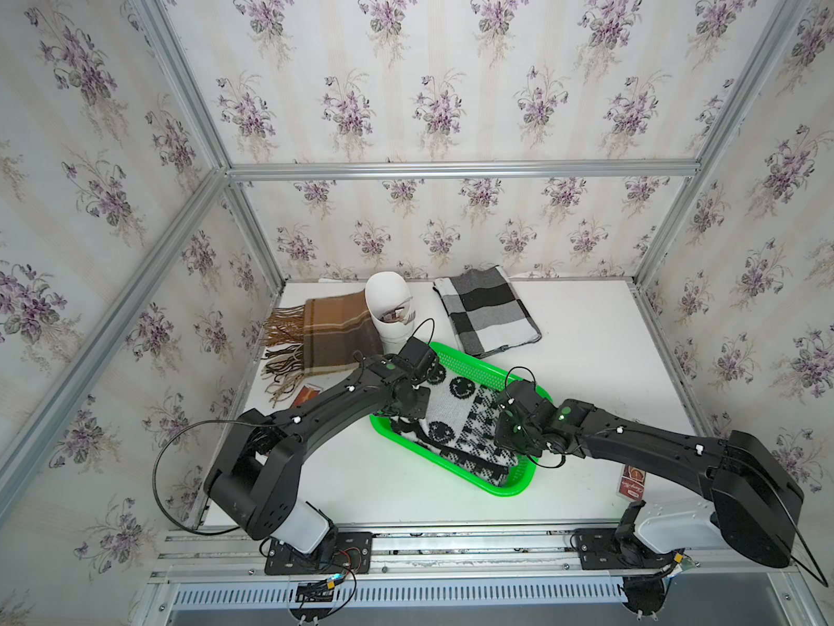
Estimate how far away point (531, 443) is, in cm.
69.2
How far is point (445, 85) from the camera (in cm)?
85.2
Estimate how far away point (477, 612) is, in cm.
70.3
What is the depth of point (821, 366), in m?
0.696
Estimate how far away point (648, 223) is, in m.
1.114
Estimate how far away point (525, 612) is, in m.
0.709
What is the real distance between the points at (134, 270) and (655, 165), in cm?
118.4
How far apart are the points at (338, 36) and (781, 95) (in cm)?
90.7
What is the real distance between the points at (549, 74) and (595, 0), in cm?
14.3
